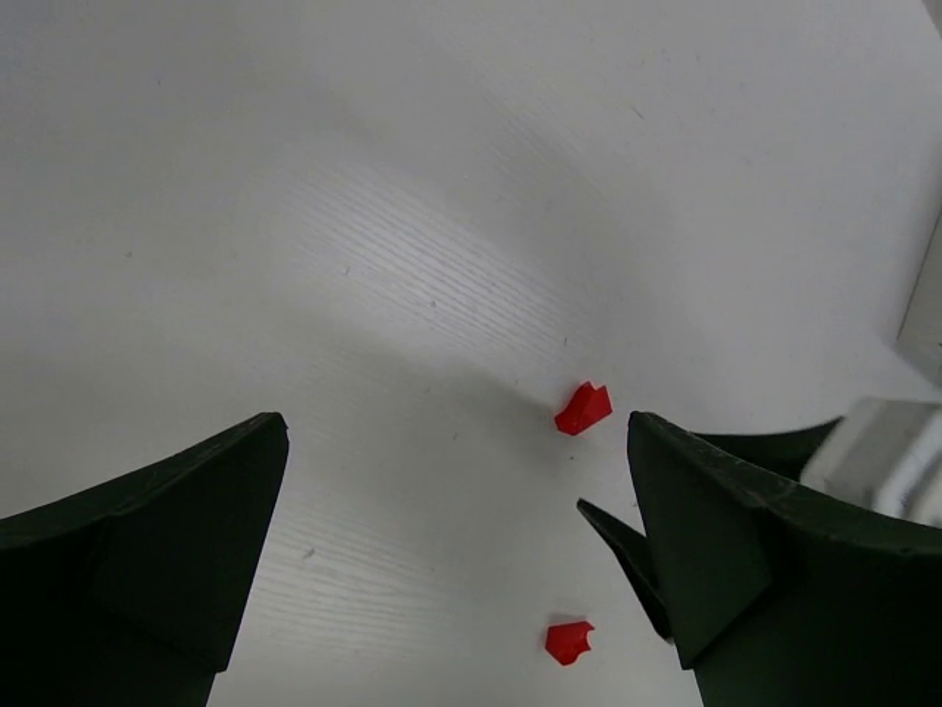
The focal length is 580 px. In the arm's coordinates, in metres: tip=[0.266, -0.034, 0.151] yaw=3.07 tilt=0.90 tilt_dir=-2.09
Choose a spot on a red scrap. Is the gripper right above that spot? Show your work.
Red scrap: pixel (590, 405)
Spot straight below the gripper: (317, 368)
Offset right in the image ≈ 0.158 m
Offset up in the image ≈ -0.031 m
Image right, in the arm's axes = (cos(yaw), sin(yaw)) = (cos(3.07), sin(3.07)) = (-0.997, 0.072)
Image up, in the arm's axes = (-sin(yaw), cos(yaw)) = (-0.072, -0.997)
Move = offset right × image right + offset up × image up = 0.158 × (-0.997, 0.072) + (-0.031) × (-0.072, -0.997) = (-0.155, 0.042) m
New position = tip + move = (0.266, -0.034) + (-0.155, 0.042) = (0.111, 0.008) m
Distance to move = √((-0.155)² + 0.042²) = 0.161 m
Lined up (within 0.02 m)? 0.161 ≥ 0.02, so no
